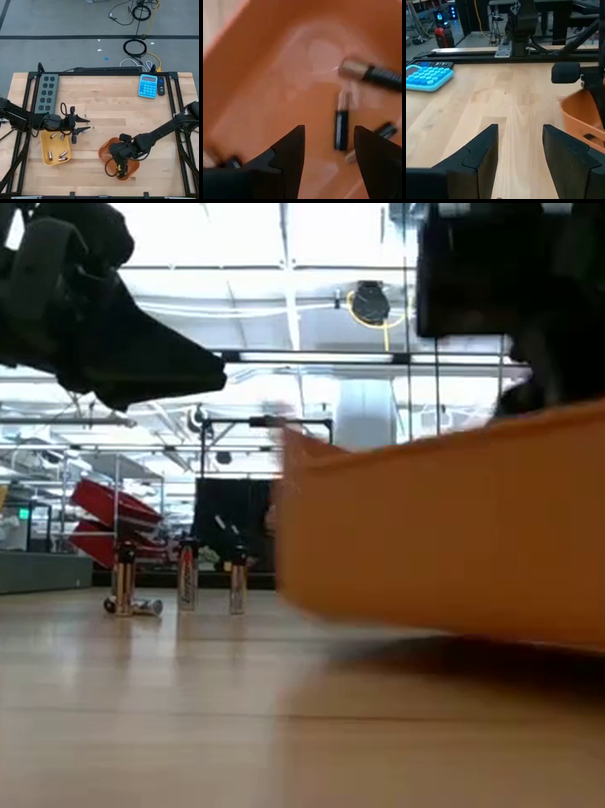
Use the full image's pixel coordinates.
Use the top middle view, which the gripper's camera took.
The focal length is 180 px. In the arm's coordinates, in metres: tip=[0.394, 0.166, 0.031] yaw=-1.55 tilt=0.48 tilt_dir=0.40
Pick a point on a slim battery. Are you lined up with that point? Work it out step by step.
Slim battery: at (341, 122)
Spot straight below the gripper: (335, 128)
Gap right in the picture ≈ 0.005 m
Gap up in the picture ≈ 0.005 m
Picture right, in the arm's axes = (cos(yaw), sin(yaw)) = (cos(-1.55), sin(-1.55)) = (0.021, -1.000)
Picture up, in the arm's axes = (-sin(yaw), cos(yaw)) = (1.000, 0.021)
Move = gap right × picture right + gap up × picture up = 0.005 × (0.021, -1.000) + 0.005 × (1.000, 0.021) = (0.005, -0.005) m
Target = tip + move = (0.394, 0.166) + (0.005, -0.005) = (0.399, 0.161) m
Length of the move = √(0.005² + (-0.005)²) = 0.007 m
Lined up (within 0.02 m)? 0.007 < 0.02, so yes
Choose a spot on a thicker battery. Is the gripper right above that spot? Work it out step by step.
Thicker battery: at (374, 74)
Spot straight below the gripper: (335, 128)
Gap right in the picture ≈ 0.029 m
Gap up in the picture ≈ 0.039 m
Picture right, in the arm's axes = (cos(yaw), sin(yaw)) = (cos(-1.55), sin(-1.55)) = (0.021, -1.000)
Picture up, in the arm's axes = (-sin(yaw), cos(yaw)) = (1.000, 0.021)
Move = gap right × picture right + gap up × picture up = 0.029 × (0.021, -1.000) + 0.039 × (1.000, 0.021) = (0.040, -0.028) m
Target = tip + move = (0.394, 0.166) + (0.040, -0.028) = (0.434, 0.138) m
Length of the move = √(0.040² + (-0.028)²) = 0.049 m
Lined up (within 0.02 m)? 0.049 ≥ 0.02, so no
